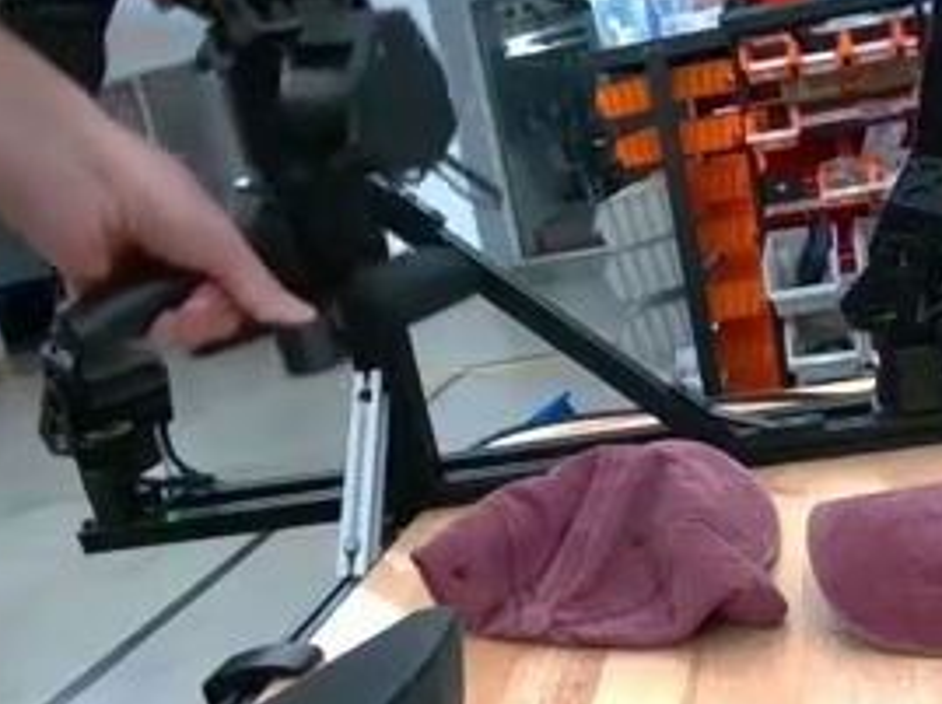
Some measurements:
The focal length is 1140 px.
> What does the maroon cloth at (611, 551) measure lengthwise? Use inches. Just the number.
7.6
